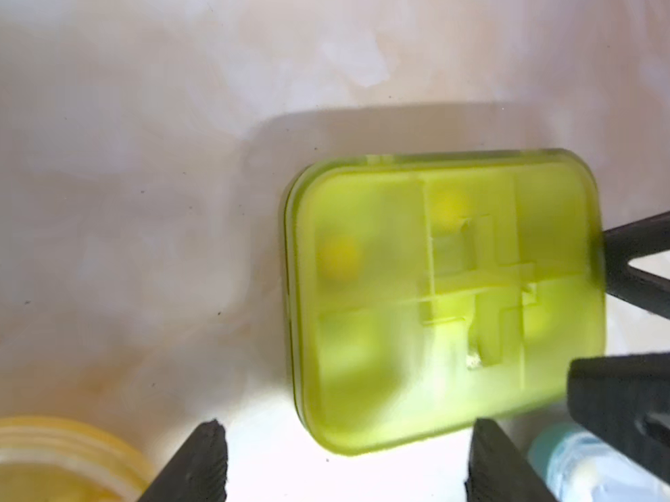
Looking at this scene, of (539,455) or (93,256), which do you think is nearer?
(93,256)

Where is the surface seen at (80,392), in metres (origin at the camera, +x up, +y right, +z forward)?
(-0.031, -0.061, 0.113)

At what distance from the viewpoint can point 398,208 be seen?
0.12 m

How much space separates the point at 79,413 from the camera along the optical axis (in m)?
0.11

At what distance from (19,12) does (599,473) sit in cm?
20.2

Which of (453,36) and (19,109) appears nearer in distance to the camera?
(19,109)

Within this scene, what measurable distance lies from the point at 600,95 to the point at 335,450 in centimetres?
14.7

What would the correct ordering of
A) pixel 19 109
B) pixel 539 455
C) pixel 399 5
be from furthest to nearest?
pixel 539 455 > pixel 399 5 > pixel 19 109

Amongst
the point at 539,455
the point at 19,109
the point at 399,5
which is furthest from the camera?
the point at 539,455

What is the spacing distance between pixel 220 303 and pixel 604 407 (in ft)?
0.32

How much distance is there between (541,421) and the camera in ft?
0.53

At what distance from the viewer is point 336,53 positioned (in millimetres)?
126

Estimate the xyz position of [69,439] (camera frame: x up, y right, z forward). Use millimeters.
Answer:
(-38, -57, 103)

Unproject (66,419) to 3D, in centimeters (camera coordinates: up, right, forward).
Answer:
(-3.7, -6.3, 11.2)

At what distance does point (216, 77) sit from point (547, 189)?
0.325 feet

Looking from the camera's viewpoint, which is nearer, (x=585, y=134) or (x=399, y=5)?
(x=399, y=5)

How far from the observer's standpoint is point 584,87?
0.525ft

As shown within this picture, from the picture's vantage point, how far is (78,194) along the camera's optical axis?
10.8cm

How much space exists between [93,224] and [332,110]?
0.07 m

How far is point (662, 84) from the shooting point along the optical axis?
0.17 m

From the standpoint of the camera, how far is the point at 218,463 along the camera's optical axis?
99mm

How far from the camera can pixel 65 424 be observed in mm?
109

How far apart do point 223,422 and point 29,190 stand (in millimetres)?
72
